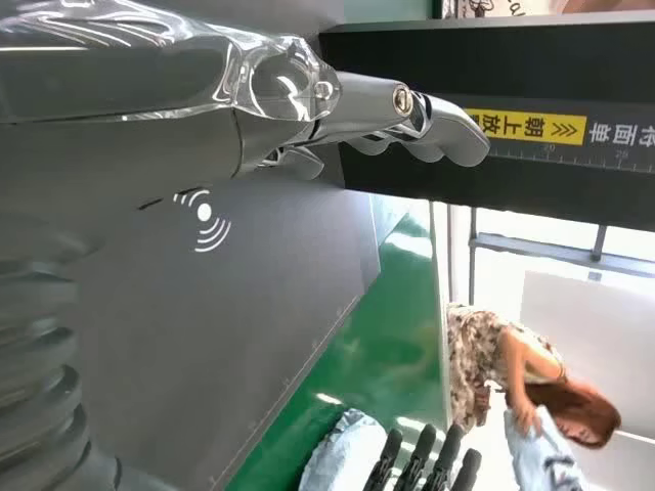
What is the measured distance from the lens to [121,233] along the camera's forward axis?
0.26m

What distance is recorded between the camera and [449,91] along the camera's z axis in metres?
0.33

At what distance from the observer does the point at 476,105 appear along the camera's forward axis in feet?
1.07

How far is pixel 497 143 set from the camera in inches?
13.02
